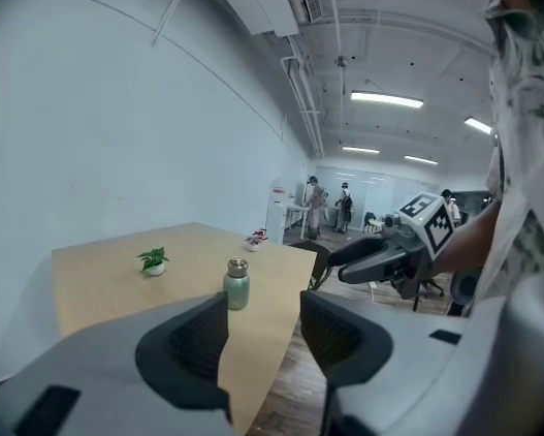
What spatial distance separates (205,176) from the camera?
1.365 m

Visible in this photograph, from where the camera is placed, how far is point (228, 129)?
151.6 centimetres

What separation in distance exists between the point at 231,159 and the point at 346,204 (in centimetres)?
439.6

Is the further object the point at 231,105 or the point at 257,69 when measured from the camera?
the point at 257,69

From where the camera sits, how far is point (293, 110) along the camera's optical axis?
3.409 meters

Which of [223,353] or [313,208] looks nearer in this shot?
[223,353]

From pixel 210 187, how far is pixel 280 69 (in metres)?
2.871

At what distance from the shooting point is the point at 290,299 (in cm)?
48.0

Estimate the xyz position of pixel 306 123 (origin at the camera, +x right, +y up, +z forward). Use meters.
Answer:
(0.833, 2.263, 3.345)

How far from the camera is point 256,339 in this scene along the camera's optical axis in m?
0.313

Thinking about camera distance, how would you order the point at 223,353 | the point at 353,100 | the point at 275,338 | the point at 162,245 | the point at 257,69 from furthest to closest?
the point at 353,100 > the point at 257,69 > the point at 162,245 > the point at 275,338 > the point at 223,353

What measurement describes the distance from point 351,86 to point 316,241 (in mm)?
3878

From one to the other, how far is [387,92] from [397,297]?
4121 millimetres

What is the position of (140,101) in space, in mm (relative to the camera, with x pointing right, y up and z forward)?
(-821, 731, 647)

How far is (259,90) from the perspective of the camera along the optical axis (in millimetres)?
1888

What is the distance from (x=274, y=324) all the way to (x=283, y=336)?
0.137 ft

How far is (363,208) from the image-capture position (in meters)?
5.479

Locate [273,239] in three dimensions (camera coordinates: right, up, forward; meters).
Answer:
(0.021, -0.413, 3.007)

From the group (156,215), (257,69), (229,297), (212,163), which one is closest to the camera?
(229,297)

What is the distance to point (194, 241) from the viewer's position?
0.851m

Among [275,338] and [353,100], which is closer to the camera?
[275,338]

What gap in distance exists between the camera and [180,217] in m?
1.159

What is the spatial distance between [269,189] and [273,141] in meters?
0.898
